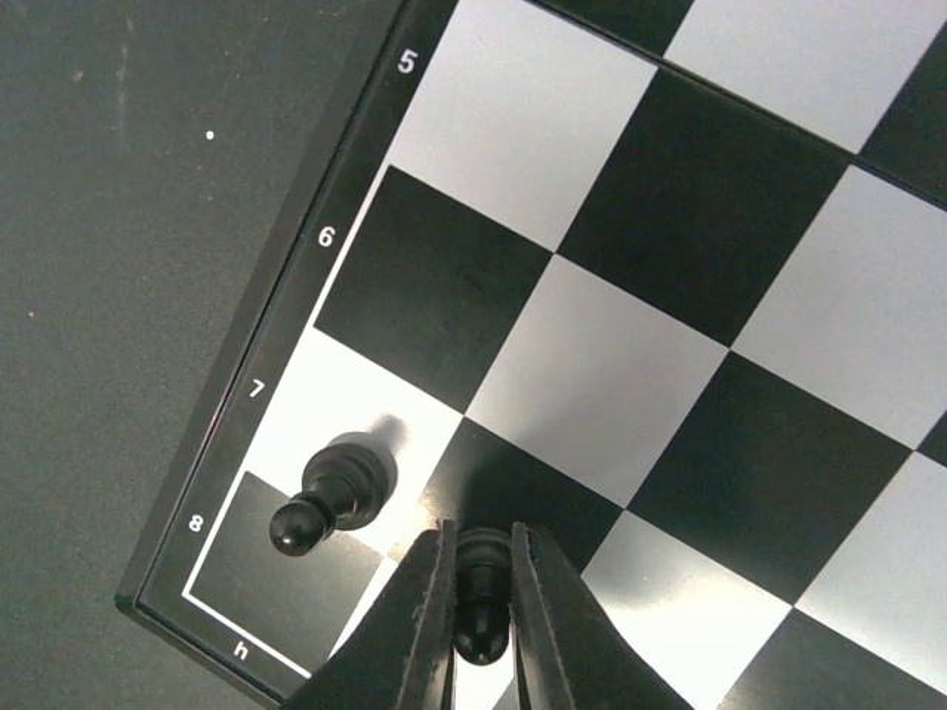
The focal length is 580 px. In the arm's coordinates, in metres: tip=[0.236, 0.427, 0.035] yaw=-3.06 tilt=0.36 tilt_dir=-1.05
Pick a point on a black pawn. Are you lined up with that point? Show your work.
Black pawn: at (481, 614)
Going straight down, the gripper lands at: (484, 558)
Error right in the image: about 0.001 m
Error up in the image: about -0.003 m
Image right, in the arm's axes = (cos(yaw), sin(yaw)) = (cos(-3.06), sin(-3.06)) = (-0.997, -0.082)
Image up, in the arm's axes = (-sin(yaw), cos(yaw)) = (0.082, -0.997)
Move = error right * image right + error up * image up = 0.001 * (-0.997, -0.082) + (-0.003) * (0.082, -0.997) = (-0.001, 0.003) m
Target = tip + move = (0.236, 0.427) + (-0.001, 0.003) = (0.235, 0.430) m
Distance to move = sqrt((-0.001)^2 + 0.003^2) = 0.003 m
Lined up (within 0.02 m)? 0.003 < 0.02, so yes
